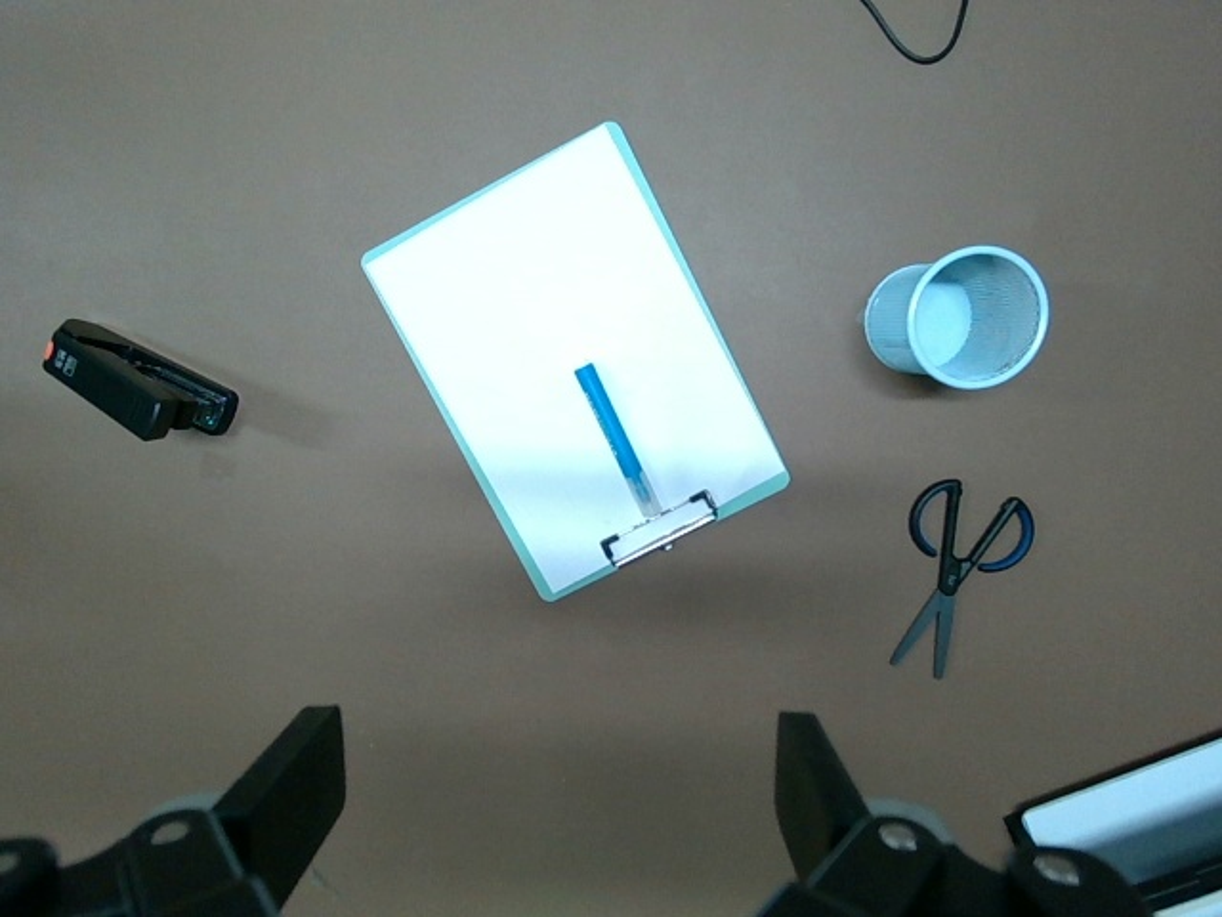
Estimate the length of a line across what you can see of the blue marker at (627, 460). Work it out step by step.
Real size ≈ 13.1 cm
Edges: (583, 366), (654, 516)
Apparent size = √((654 − 583)² + (516 − 366)²) = 166 px
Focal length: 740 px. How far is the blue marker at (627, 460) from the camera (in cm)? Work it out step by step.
Depth = focal length × real size / apparent size = 740 × 13.1 / 166 = 58.4 cm
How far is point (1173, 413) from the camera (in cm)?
56.7
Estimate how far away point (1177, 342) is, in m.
0.56
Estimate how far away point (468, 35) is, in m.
0.54
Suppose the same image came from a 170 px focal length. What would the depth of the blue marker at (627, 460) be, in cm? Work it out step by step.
Depth = focal length × real size / apparent size = 170 × 13.1 / 166 = 13.4 cm
